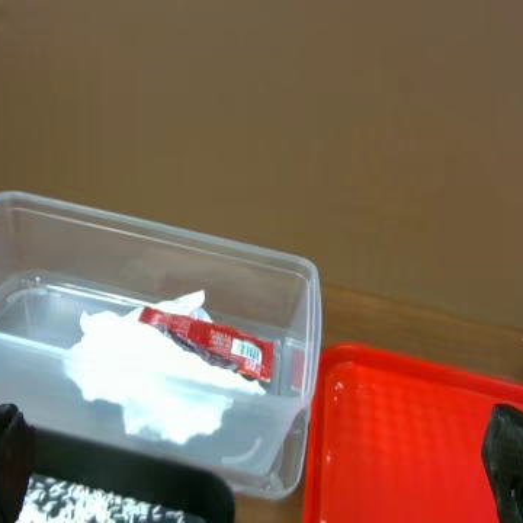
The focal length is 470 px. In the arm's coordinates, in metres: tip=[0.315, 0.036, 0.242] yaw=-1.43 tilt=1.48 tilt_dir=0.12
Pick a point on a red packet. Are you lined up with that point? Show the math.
Red packet: pixel (231, 349)
Going straight down, the gripper lands: below the image
Gap right in the image ≈ 0.017 m
Gap up in the image ≈ 0.278 m
Image right, in the arm's axes = (cos(yaw), sin(yaw)) = (cos(-1.43), sin(-1.43)) = (0.140, -0.990)
Image up, in the arm's axes = (-sin(yaw), cos(yaw)) = (0.990, 0.140)
Move = gap right · image right + gap up · image up = 0.017 · (0.140, -0.990) + 0.278 · (0.990, 0.140) = (0.278, 0.022) m
Goal = tip + move = (0.315, 0.036) + (0.278, 0.022) = (0.593, 0.058) m
Length of the move = √(0.278² + 0.022²) = 0.279 m
Lined up (within 0.02 m)? 0.279 ≥ 0.02, so no
